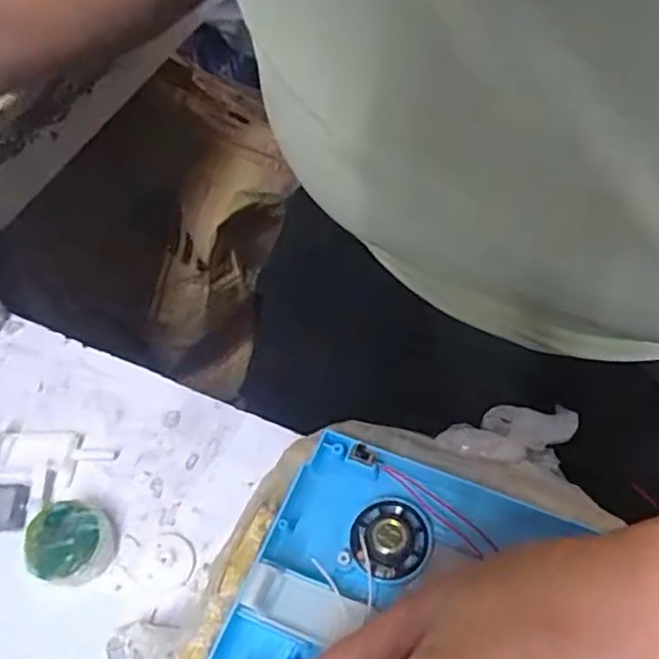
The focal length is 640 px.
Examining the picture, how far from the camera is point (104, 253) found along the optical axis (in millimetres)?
625

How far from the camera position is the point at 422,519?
23.8 centimetres

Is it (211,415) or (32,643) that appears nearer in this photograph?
(32,643)

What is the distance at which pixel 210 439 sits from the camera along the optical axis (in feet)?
0.996

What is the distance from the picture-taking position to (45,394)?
12.75 inches

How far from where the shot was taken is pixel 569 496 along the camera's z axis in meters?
0.241

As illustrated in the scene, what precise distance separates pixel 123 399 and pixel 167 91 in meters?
0.420

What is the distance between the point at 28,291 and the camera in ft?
1.817

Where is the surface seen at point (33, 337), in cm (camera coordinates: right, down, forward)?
(-15.3, 0.5, 34.4)

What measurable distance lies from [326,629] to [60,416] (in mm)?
172

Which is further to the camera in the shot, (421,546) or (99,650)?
(99,650)

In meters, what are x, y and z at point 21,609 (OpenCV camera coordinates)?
(-0.125, 0.115, 0.267)

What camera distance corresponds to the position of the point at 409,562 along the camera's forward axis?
230 mm

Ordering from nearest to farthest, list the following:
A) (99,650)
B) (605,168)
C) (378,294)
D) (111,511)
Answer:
1. (605,168)
2. (99,650)
3. (111,511)
4. (378,294)

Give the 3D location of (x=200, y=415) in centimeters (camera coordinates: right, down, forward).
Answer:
(-6.1, 4.1, 31.1)

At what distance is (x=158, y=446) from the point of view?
0.995 ft

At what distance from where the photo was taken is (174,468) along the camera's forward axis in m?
0.297

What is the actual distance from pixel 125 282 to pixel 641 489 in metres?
0.510

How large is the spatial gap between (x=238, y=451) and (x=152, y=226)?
0.433m

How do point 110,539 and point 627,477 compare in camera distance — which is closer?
point 110,539

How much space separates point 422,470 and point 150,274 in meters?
0.508

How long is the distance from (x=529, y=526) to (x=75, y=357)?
23.6cm

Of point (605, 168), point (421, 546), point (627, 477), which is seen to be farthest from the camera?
point (627, 477)
